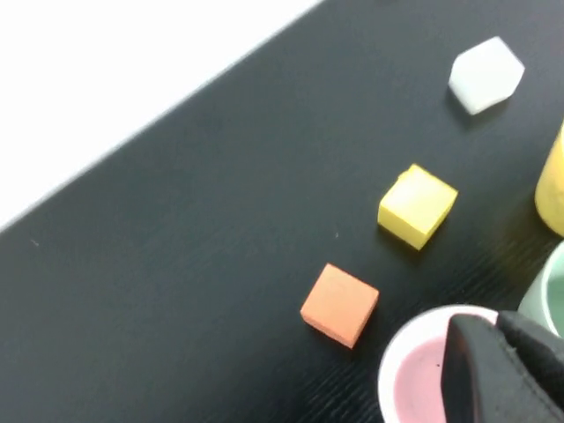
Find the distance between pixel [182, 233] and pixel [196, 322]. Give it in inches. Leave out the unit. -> 2.9
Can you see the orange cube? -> Yes
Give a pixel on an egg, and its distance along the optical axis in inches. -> Egg not found
